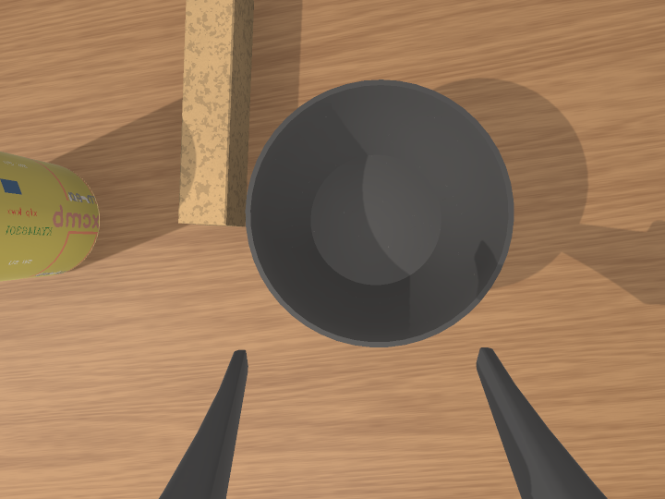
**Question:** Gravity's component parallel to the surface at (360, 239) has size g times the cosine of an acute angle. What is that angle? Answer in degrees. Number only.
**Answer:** 90

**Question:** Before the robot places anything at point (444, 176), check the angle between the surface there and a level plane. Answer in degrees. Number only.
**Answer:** 63

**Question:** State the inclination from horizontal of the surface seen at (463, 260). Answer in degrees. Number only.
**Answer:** 68

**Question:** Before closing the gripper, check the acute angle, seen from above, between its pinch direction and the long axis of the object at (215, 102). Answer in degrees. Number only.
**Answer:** 87

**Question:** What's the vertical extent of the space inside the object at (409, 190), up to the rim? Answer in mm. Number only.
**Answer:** 53

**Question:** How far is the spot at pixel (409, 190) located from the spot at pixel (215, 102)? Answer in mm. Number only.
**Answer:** 109

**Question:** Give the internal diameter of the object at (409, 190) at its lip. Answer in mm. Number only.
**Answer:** 107

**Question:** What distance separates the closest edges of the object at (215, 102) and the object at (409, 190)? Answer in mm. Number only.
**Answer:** 23

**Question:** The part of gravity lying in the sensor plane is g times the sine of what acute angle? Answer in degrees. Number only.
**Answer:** 6

